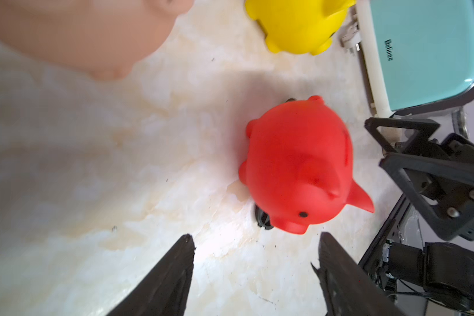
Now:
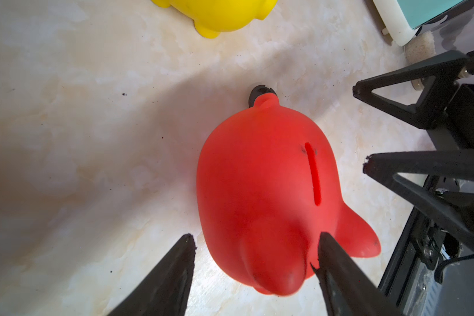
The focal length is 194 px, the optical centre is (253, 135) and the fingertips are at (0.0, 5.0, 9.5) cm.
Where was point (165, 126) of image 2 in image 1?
[230, 94]
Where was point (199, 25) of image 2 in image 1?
[269, 40]
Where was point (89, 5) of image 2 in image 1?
out of view
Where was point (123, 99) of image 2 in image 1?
[212, 62]
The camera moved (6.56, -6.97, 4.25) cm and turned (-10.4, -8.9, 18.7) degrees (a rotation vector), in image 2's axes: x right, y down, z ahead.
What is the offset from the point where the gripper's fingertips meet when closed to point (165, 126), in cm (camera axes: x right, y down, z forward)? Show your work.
In image 1: (230, 94)
Lens distortion: small
Corrected for the turn = (230, 94) rotated by (10.4, 8.9, -18.7) degrees = (241, 62)
Disparity in x = 241 − 165 = 76 px
Pixels from centre = 241 − 253 = -12 px
Depth = (focal length × move right − pixels from centre × move ahead) / disparity = (194 × 6.56 − (-12) × 4.25) / 76 = (1272.64 − (-51)) / 76 = 1323.64 / 76 = 17.4 cm
Right of the camera = (x − centre x) × depth / focal length = (165 − 253) × 17.4 / 194 = -7.9 cm
Down from the camera = (y − centre y) × depth / focal length = (126 − 135) × 17.4 / 194 = -0.8 cm
Offset = (right, down, depth) − fingertips = (-7.9, -0.8, 17.4) − (0.0, 5.0, 9.5) = (-7.9, -5.8, 7.9) cm
Between the fingers? no
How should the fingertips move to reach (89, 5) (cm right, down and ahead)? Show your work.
In image 1: out of view, so can't triangulate
Estimated depth ≈ 15.7 cm
Right of the camera ≈ -13.3 cm
Down from the camera ≈ -9.9 cm
Offset = (right, down, depth) − fingertips = (-13.3, -9.9, 15.7) − (0.0, 5.0, 9.5) = (-13.3, -14.9, 6.2) cm
Between the fingers? no
